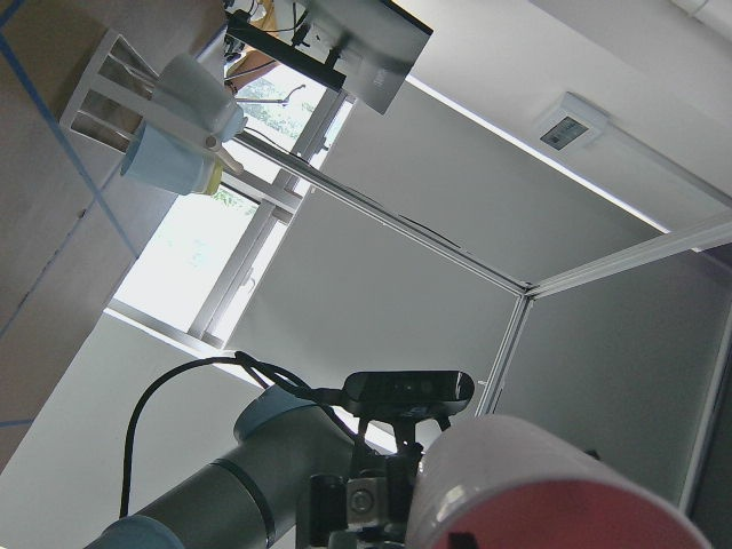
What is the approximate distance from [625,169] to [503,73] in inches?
30.92

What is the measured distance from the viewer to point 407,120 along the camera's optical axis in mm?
2796

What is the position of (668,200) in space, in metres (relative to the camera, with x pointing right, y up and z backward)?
(1.551, 0.395, -2.729)

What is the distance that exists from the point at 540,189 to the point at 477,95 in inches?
23.91

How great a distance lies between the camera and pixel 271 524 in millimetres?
371

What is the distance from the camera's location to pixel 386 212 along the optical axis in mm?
1361

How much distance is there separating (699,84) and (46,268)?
2.434m

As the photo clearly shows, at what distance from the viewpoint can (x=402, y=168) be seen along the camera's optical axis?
275.3cm

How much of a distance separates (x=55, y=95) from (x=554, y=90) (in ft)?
7.581

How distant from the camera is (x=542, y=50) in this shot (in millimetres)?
2267

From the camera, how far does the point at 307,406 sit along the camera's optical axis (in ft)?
1.428

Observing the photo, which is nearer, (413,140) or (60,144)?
(60,144)

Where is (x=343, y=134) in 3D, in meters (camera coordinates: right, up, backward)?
(-0.117, 0.735, -2.728)

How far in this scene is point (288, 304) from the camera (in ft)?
8.085

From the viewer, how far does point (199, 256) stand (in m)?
2.623

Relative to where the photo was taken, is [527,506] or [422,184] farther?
[422,184]

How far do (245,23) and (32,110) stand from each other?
2.108 ft

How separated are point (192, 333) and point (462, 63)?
1.828 metres

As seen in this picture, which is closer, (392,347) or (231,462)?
(231,462)

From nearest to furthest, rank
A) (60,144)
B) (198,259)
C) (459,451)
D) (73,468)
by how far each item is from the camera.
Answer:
(459,451) → (60,144) → (73,468) → (198,259)

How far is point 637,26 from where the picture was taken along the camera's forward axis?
2157mm

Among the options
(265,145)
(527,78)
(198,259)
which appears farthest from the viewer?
(198,259)

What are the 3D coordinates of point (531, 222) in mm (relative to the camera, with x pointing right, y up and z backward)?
(880, 295, -2844)
